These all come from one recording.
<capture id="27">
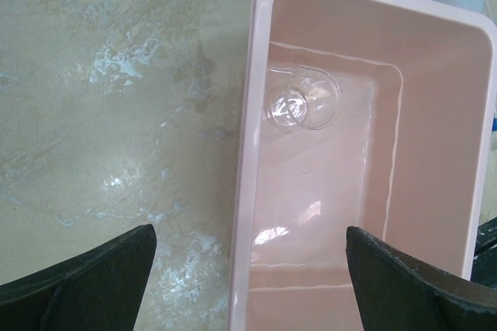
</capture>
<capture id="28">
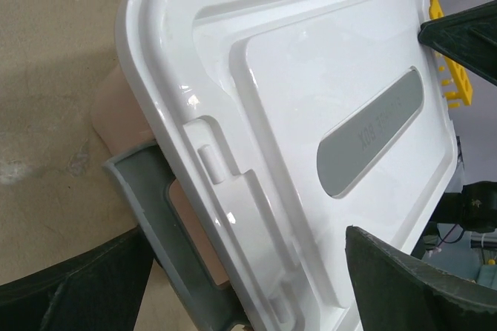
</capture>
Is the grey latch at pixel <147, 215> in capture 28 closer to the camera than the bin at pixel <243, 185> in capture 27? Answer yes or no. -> yes
